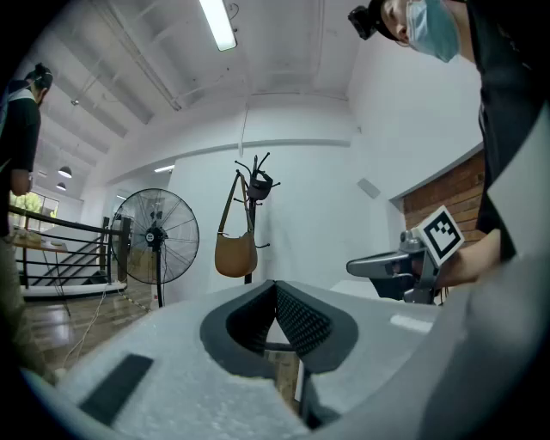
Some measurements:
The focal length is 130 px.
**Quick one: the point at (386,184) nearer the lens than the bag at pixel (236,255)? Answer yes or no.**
no

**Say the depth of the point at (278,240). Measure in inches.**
45.6 in

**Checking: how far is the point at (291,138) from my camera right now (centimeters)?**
132.3 cm

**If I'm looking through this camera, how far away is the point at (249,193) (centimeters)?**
85.1 cm

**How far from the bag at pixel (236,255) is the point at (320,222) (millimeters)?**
806 mm

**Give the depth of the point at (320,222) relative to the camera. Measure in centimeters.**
115.3 cm

